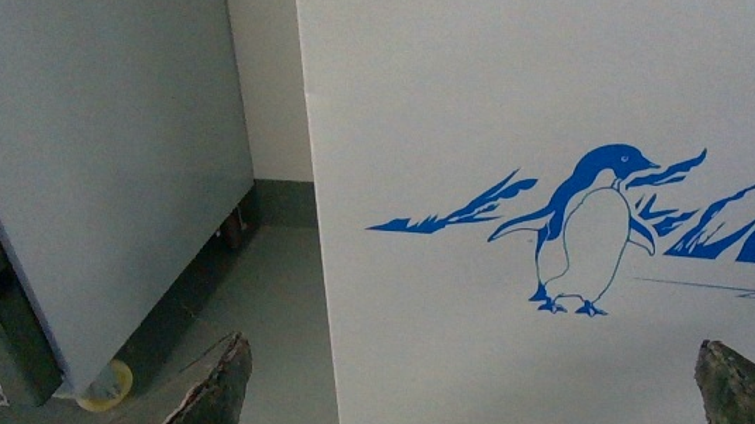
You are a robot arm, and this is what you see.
Query: In this picture, the fridge at pixel (589, 104) is left of the gripper or right?
Result: Right
Query: In the approach direction, what's the distance between the fingertips and the fridge at pixel (589, 104)? A rough figure will do.
Result: Approx. 24 cm
